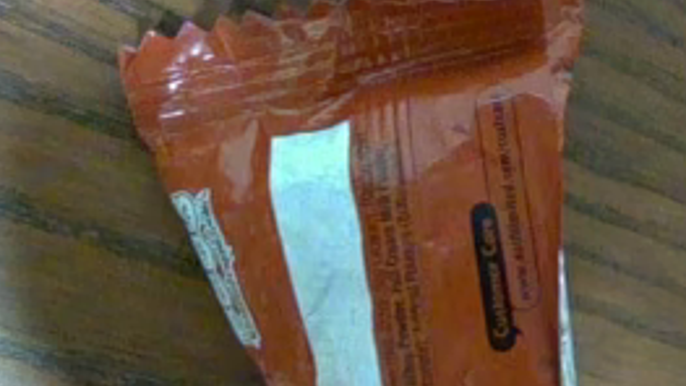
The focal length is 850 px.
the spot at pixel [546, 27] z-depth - 0.088 meters.
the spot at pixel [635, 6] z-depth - 0.119 meters.
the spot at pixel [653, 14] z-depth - 0.120 meters.
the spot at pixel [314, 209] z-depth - 0.087 meters.
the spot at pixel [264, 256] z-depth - 0.089 meters.
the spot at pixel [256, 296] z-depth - 0.090 meters.
